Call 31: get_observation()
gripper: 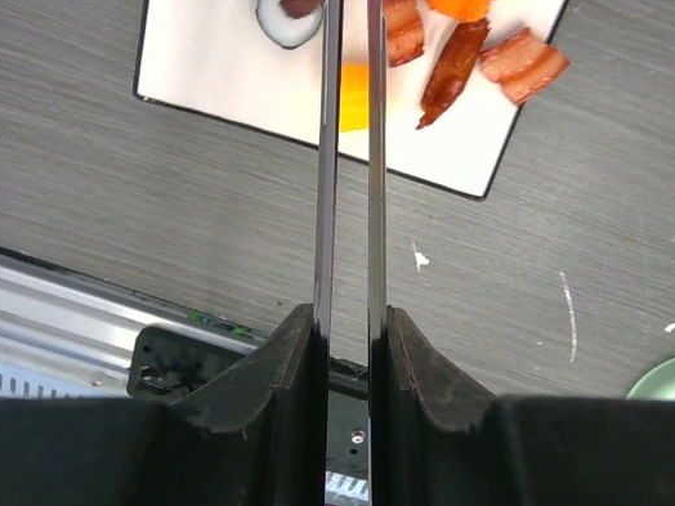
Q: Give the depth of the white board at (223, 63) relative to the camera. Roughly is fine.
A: roughly 0.28 m
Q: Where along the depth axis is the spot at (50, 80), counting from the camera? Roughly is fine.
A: roughly 0.31 m
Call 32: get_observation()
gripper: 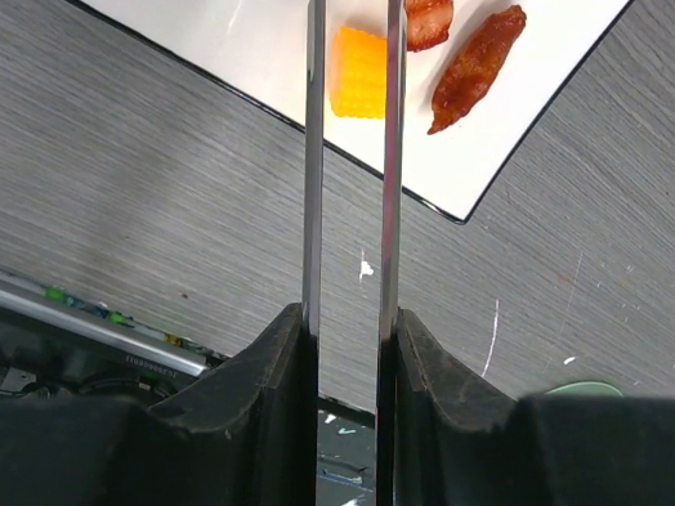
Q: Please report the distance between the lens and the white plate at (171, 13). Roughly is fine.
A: roughly 0.20 m
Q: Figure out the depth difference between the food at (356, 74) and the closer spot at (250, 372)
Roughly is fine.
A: roughly 0.11 m
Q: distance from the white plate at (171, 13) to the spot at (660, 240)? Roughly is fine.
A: roughly 0.32 m
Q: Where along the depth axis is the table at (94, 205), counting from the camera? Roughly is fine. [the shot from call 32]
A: roughly 0.26 m
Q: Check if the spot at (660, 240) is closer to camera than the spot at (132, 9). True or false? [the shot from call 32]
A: false
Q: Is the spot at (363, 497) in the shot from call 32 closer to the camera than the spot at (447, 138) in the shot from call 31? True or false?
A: false
